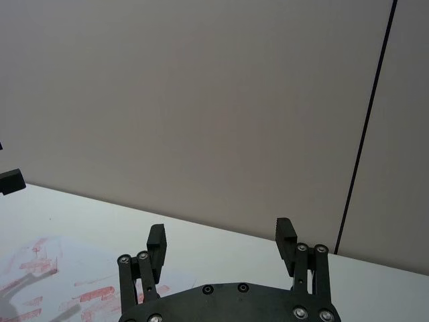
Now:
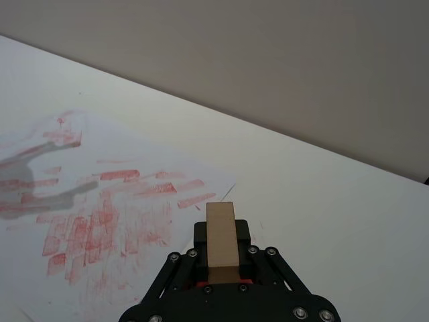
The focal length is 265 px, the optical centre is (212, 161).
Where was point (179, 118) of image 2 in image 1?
[142, 230]
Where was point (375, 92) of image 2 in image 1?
[282, 198]
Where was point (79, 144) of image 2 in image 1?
[56, 270]
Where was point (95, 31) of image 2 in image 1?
[62, 162]
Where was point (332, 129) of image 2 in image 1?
[261, 225]
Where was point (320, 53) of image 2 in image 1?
[240, 175]
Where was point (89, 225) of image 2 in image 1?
out of view
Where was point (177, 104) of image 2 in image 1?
[139, 217]
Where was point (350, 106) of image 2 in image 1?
[268, 208]
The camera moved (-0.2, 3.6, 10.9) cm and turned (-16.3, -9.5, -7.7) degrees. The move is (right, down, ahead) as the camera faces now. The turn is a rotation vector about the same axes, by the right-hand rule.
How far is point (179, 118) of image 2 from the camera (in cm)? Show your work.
In image 1: (142, 230)
Lens distortion: small
Without the rotation = (142, 230) rotated by (16.3, 9.5, 7.7) degrees = (186, 146)
Parallax in y = 146 - 118 = 28 px
Pixels from centre = 146 - 161 = -15 px
Depth = (focal length * move down - pixels from centre * move ahead) / parallax = (265 * 3.6 - (-15) * 10.9) / 28 = (954 - (-163.5)) / 28 = 1117.5 / 28 = 39.9 cm
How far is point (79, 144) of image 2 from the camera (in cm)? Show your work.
In image 1: (56, 270)
Lens distortion: small
Without the rotation = (56, 270) rotated by (16.3, 9.5, 7.7) degrees = (111, 168)
Parallax in x = 111 - 79 = 32 px
Pixels from centre = 111 - 212 = -101 px
Depth = (focal length * move right - pixels from centre * move ahead) / parallax = (265 * (-0.2) - (-101) * 10.9) / 32 = (-53 - (-1100.9)) / 32 = 1047.9 / 32 = 32.7 cm
